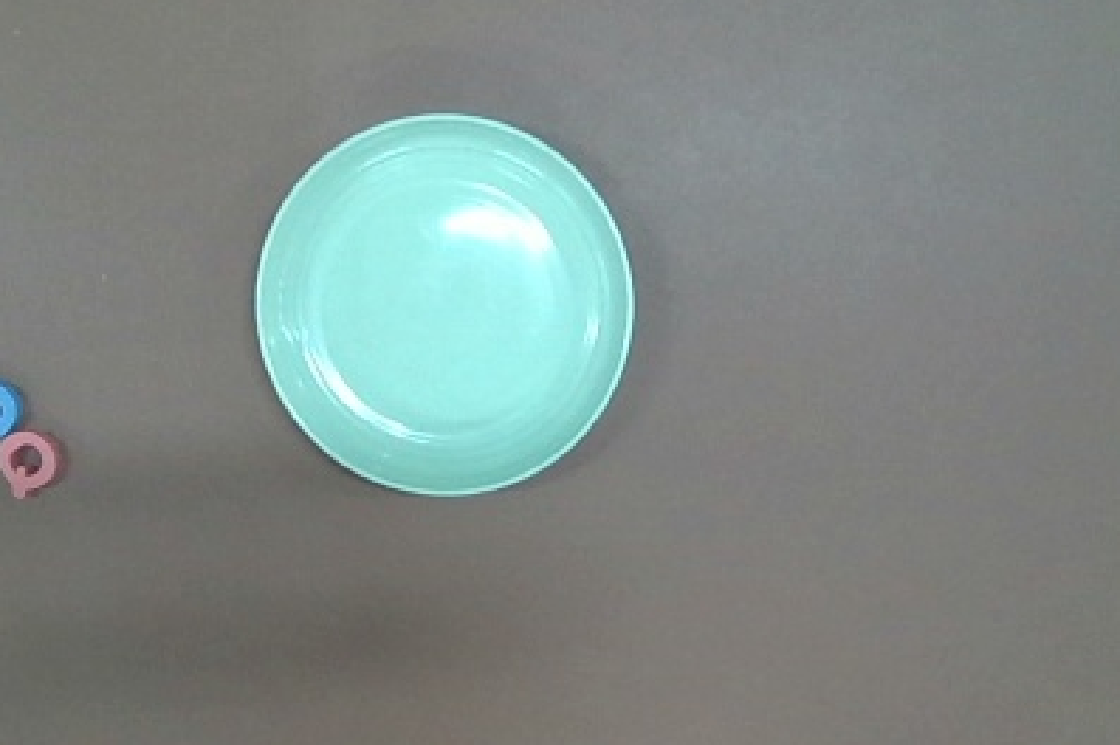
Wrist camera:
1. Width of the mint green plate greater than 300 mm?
nope
